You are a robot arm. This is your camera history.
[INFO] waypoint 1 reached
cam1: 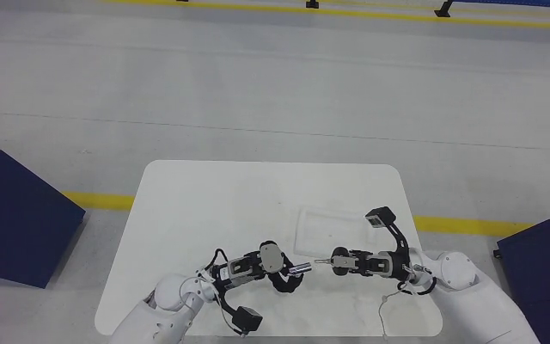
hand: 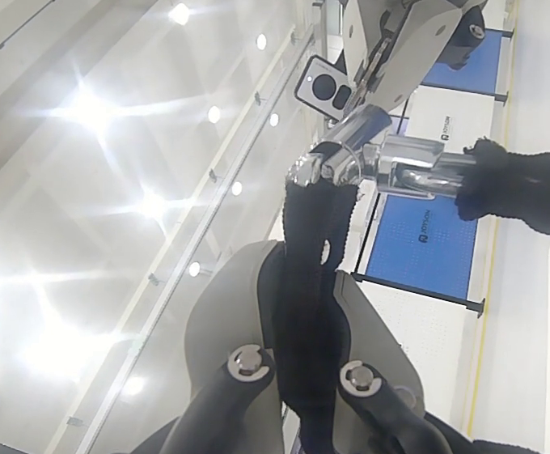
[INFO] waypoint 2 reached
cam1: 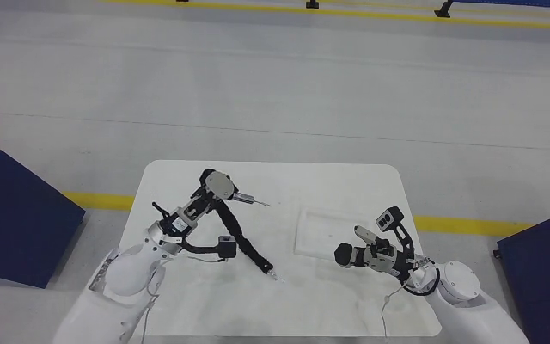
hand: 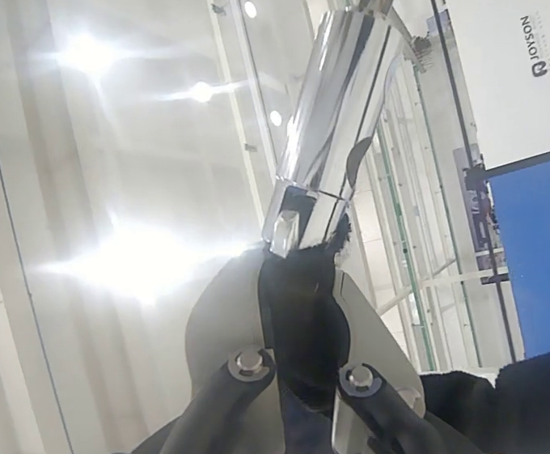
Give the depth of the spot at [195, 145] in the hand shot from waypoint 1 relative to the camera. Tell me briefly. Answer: 4.84 meters, roughly.
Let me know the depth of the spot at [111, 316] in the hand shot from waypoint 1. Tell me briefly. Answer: Depth: 4.07 meters.
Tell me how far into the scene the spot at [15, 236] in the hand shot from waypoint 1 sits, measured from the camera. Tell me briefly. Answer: Depth: 3.75 meters.
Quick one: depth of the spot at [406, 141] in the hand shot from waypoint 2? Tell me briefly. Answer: 4.81 meters or so.
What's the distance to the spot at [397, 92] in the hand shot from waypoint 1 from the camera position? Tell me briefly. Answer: Maybe 0.19 meters.
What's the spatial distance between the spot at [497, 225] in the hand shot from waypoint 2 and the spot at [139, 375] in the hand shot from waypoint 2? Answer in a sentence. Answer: I get 3.76 meters.
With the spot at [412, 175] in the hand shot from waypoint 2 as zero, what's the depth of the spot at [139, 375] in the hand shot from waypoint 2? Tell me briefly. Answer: Approximately -0.67 meters.
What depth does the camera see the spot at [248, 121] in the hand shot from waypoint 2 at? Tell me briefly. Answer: Roughly 4.42 meters from the viewpoint.
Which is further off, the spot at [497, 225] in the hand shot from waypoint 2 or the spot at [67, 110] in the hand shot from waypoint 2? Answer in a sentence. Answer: The spot at [67, 110] in the hand shot from waypoint 2 is the more distant one.
